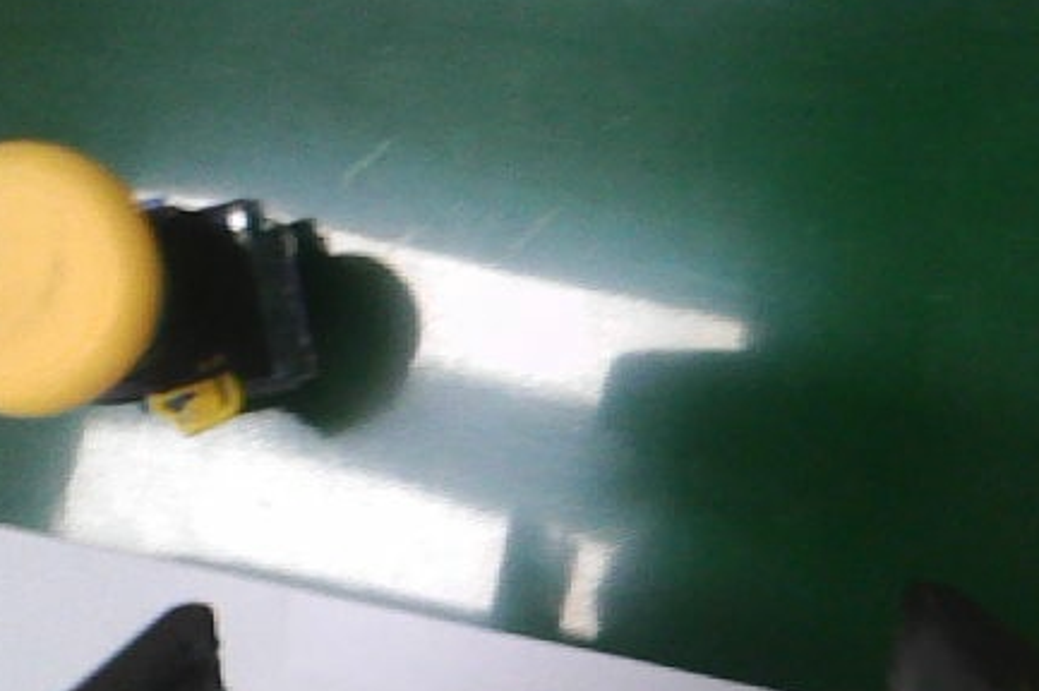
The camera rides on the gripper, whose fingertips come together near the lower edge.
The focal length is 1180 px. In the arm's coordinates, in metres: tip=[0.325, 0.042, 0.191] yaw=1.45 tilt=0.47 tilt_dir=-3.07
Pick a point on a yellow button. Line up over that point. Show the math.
Yellow button: at (22, 257)
Spot straight below the gripper: (634, 588)
Error right in the picture ≈ -0.072 m
Error up in the picture ≈ 0.051 m
Picture right, in the arm's axes = (cos(yaw), sin(yaw)) = (cos(1.45), sin(1.45)) = (0.121, 0.993)
Picture up, in the arm's axes = (-sin(yaw), cos(yaw)) = (-0.993, 0.121)
Move = error right · picture right + error up · picture up = -0.072 · (0.121, 0.993) + 0.051 · (-0.993, 0.121) = (-0.059, -0.065) m
Goal = tip + move = (0.325, 0.042) + (-0.059, -0.065) = (0.266, -0.023) m
Length of the move = √((-0.059)² + (-0.065)²) = 0.088 m
Lined up before moving (within 0.02 m)? 0.088 ≥ 0.02, so no
